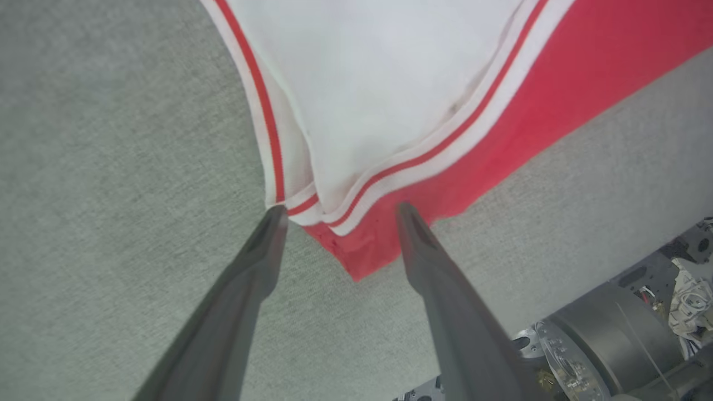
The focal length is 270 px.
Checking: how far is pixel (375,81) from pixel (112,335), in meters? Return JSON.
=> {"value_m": 0.18}
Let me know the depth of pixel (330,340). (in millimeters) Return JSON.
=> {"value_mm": 148}
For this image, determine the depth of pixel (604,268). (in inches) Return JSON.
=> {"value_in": 7}
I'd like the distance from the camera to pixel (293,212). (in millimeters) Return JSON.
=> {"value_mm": 118}
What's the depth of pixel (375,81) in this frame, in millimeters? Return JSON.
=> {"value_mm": 108}
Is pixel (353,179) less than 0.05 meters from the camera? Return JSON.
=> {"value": false}
